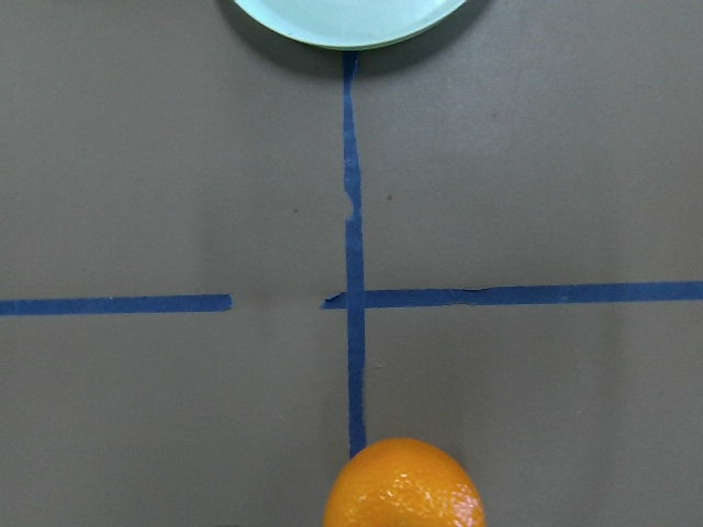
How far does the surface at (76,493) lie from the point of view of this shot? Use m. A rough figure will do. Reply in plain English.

Measured from the camera, the surface at (76,493) is 0.30 meters away.

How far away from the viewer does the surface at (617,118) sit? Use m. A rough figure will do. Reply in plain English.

Along the camera's viewing axis, the surface at (617,118) is 0.28 meters out.

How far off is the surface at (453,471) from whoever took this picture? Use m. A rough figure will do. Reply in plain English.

The surface at (453,471) has a depth from the camera of 0.24 meters.

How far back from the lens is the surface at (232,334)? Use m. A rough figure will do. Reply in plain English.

The depth of the surface at (232,334) is 0.30 meters.

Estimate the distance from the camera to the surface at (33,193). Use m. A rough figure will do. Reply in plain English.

In this image, the depth of the surface at (33,193) is roughly 0.32 meters.

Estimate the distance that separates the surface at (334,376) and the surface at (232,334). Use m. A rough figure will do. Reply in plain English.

A straight line from the surface at (334,376) to the surface at (232,334) would be 0.06 meters long.

